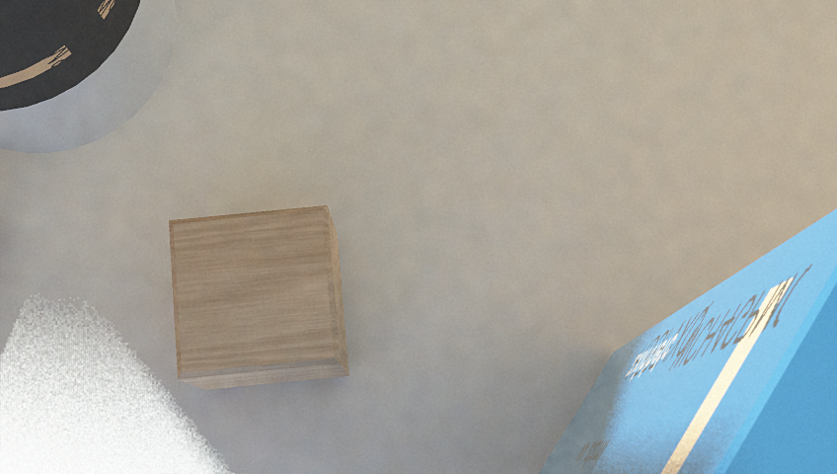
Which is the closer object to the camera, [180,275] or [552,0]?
[180,275]

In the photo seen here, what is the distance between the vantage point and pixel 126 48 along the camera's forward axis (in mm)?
310

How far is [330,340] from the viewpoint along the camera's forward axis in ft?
0.951

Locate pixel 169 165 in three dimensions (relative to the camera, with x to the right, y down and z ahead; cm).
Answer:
(-7.1, -2.0, 33.9)

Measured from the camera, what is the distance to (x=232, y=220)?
296 millimetres

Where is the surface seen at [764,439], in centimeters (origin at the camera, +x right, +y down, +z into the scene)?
(3.7, 2.2, 12.8)

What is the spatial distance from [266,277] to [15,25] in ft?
0.269

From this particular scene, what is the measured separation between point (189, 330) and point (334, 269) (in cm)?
3.9

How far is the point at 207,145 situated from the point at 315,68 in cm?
3.8

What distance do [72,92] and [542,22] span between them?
0.438ft

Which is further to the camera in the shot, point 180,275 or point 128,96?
point 128,96

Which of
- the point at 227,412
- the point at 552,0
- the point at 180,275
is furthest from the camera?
the point at 552,0

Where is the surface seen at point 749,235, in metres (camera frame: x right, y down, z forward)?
(0.093, 0.000, 0.335)

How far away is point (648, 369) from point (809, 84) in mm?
147

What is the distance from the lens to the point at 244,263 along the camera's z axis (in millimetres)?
294

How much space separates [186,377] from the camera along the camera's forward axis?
289mm

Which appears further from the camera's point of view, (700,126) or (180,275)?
(700,126)

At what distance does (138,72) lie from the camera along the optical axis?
0.326 meters

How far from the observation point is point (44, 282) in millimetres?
333

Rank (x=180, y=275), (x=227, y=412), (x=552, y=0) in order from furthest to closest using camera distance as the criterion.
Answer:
1. (x=552, y=0)
2. (x=227, y=412)
3. (x=180, y=275)

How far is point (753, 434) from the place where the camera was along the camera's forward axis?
0.128 meters

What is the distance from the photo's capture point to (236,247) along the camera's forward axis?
0.294 metres
